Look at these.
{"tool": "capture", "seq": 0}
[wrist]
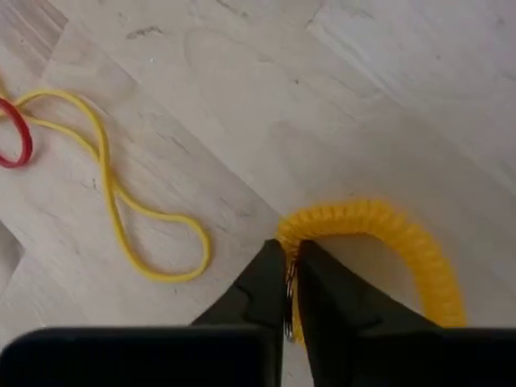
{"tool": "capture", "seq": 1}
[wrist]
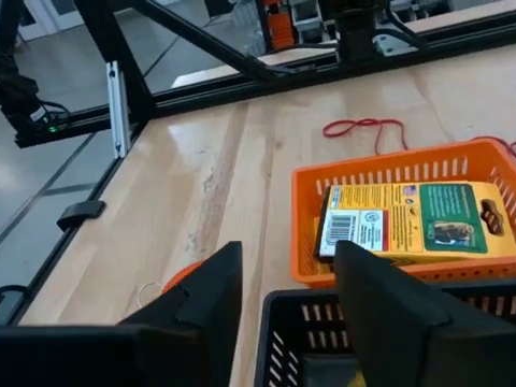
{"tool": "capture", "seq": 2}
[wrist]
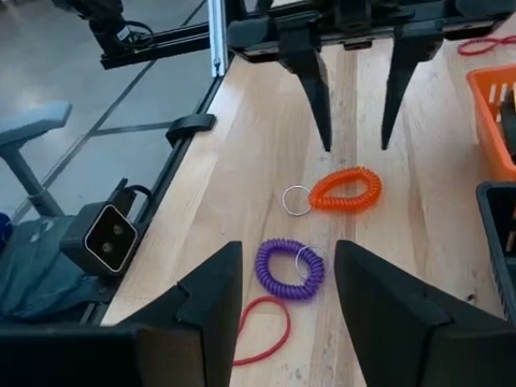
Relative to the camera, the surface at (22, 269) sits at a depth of 59.6 centimetres.
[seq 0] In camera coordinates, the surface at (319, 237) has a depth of 10.6 centimetres.
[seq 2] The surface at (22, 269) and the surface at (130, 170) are 130.2 centimetres apart.
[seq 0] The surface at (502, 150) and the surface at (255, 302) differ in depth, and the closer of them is the surface at (255, 302).
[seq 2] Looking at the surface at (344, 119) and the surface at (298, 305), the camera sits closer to the surface at (298, 305).
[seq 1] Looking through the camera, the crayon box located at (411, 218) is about 23.7 centimetres away.
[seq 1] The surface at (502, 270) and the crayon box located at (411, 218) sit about 6.3 centimetres from each other.
